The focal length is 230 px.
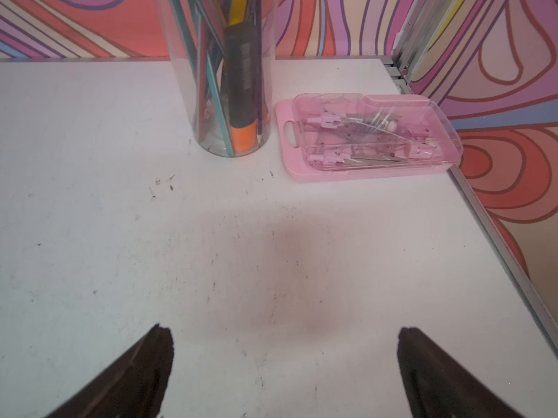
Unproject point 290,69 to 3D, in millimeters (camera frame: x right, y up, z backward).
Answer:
(17, 192, -346)

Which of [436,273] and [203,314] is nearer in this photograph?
[203,314]

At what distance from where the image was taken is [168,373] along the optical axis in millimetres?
95

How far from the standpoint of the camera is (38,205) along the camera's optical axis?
217 millimetres

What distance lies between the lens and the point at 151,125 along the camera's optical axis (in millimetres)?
273

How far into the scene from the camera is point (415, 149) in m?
0.265

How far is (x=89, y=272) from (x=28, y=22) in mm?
305

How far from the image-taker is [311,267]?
211 mm

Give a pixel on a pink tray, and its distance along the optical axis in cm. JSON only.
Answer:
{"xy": [364, 138], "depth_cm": 26.9}

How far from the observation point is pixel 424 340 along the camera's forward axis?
0.079 metres

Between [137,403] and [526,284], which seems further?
[526,284]

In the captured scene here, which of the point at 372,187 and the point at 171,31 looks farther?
the point at 372,187

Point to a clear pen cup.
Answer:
[230,91]

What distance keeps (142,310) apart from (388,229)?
0.229 m

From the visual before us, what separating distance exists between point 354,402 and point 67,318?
0.215m

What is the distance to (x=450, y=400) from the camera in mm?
65

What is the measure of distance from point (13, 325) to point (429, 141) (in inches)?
15.86

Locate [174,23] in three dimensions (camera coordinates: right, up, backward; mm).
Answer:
(-73, 121, -167)

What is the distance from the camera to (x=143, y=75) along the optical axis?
1.028ft
